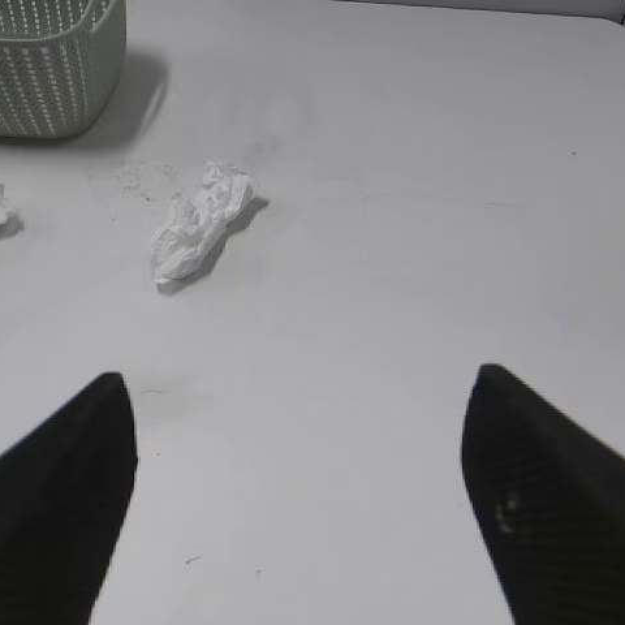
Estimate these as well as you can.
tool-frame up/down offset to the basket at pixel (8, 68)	3.1cm up.
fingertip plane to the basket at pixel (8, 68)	34.2cm.
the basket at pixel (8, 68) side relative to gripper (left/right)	Left.
